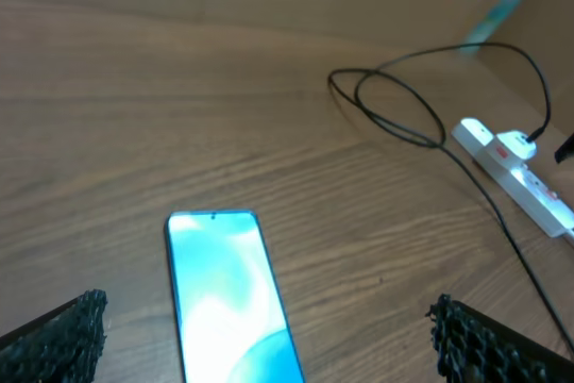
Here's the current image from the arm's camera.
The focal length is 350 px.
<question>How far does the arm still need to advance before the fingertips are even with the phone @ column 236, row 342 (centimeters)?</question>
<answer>Approx. 9 cm.</answer>
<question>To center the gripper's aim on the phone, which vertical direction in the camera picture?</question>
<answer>Looks like down.</answer>
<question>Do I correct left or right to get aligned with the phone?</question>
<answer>Left for the phone.</answer>
